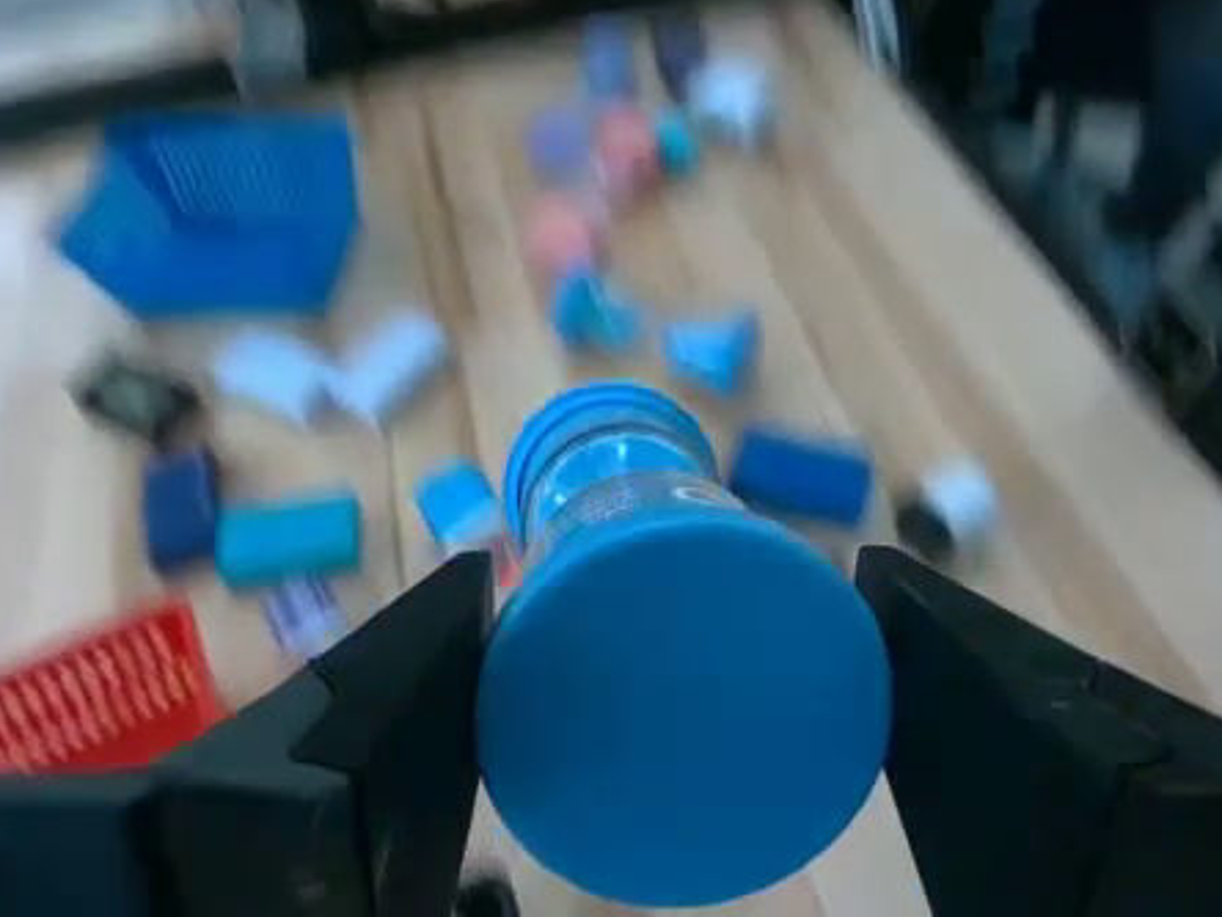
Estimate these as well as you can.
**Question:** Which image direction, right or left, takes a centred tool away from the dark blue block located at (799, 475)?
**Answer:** left

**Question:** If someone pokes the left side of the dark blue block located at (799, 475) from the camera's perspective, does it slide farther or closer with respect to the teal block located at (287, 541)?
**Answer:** farther

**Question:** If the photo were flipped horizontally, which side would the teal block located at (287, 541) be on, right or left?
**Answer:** right

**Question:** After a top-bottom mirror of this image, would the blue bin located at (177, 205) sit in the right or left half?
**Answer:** left

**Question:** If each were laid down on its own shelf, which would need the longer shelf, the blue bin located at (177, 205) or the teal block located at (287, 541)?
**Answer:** the blue bin

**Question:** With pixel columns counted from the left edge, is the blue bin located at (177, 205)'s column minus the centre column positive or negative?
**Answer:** negative

